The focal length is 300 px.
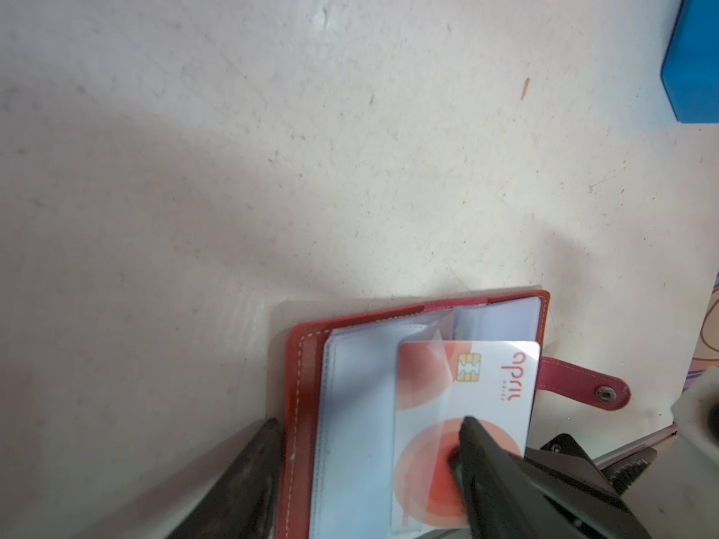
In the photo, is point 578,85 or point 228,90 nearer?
point 228,90

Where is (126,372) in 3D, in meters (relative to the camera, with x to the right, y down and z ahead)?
(-0.058, 0.024, 0.078)

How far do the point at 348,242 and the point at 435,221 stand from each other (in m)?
0.039

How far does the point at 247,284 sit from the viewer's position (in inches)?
3.46

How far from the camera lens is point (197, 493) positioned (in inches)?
3.66

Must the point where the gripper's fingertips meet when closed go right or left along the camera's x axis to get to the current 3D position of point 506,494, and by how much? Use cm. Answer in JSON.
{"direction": "right", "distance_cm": 2.8}

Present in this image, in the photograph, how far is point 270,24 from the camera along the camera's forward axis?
7.7 cm

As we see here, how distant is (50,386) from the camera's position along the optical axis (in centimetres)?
7.1

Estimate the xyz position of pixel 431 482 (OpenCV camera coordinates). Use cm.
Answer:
(2.9, 7.9, 12.0)

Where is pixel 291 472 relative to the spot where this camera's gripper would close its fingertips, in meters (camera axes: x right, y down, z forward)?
(-0.026, 0.014, 0.008)

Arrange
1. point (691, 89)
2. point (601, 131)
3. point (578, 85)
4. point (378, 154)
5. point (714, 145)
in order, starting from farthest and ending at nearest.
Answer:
point (714, 145), point (691, 89), point (601, 131), point (578, 85), point (378, 154)

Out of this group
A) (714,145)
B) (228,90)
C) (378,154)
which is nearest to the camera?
(228,90)

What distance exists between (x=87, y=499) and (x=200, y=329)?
4.6 cm

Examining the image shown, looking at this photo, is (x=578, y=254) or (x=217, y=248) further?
(x=578, y=254)

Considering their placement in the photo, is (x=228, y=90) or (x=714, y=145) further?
(x=714, y=145)

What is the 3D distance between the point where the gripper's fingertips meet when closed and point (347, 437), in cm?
1.4

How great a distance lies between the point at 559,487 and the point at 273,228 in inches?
5.65

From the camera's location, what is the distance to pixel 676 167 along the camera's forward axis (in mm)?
272

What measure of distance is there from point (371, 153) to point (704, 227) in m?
0.533

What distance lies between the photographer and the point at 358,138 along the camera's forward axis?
0.310 feet

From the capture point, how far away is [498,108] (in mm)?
125

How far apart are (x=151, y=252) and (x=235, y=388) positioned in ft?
0.142

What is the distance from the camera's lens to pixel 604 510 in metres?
0.117

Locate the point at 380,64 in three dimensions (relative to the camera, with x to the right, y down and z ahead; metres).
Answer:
(0.007, -0.060, 0.094)

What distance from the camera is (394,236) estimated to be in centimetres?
11.0

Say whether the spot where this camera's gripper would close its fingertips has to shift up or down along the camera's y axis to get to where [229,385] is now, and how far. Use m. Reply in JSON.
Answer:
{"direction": "up", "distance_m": 0.018}

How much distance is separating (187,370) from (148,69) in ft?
0.225
